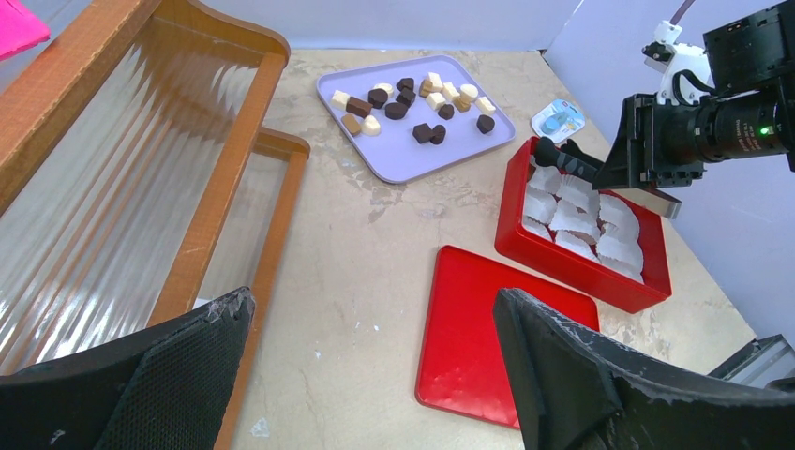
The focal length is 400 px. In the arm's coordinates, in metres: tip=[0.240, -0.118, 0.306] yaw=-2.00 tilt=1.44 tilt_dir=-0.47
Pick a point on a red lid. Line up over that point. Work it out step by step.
Red lid: pixel (462, 377)
Going straight down, the gripper lands at: (298, 423)
Offset right in the picture ≈ 0.175 m
Offset up in the picture ≈ 0.056 m
Picture right, in the arm's axes = (cos(yaw), sin(yaw)) = (cos(-2.00), sin(-2.00)) = (-0.416, -0.909)
Picture up, in the arm's axes = (-sin(yaw), cos(yaw)) = (0.909, -0.416)
Move = offset right × picture right + offset up × picture up = 0.175 × (-0.416, -0.909) + 0.056 × (0.909, -0.416) = (-0.022, -0.182) m
Target = tip + move = (0.240, -0.118) + (-0.022, -0.182) = (0.218, -0.300) m
Distance to move = √((-0.022)² + (-0.182)²) = 0.183 m
Already lined up (within 0.02 m)? 0.183 ≥ 0.02, so no
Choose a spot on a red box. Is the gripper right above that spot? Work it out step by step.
Red box: pixel (525, 247)
Going straight down, the gripper lands at: (298, 423)
Offset right in the picture ≈ 0.266 m
Offset up in the picture ≈ 0.223 m
Picture right, in the arm's axes = (cos(yaw), sin(yaw)) = (cos(-2.00), sin(-2.00)) = (-0.416, -0.909)
Picture up, in the arm's axes = (-sin(yaw), cos(yaw)) = (0.909, -0.416)
Move = offset right × picture right + offset up × picture up = 0.266 × (-0.416, -0.909) + 0.223 × (0.909, -0.416) = (0.092, -0.335) m
Target = tip + move = (0.240, -0.118) + (0.092, -0.335) = (0.332, -0.453) m
Distance to move = √(0.092² + (-0.335)²) = 0.347 m
Lined up (within 0.02 m)? 0.347 ≥ 0.02, so no
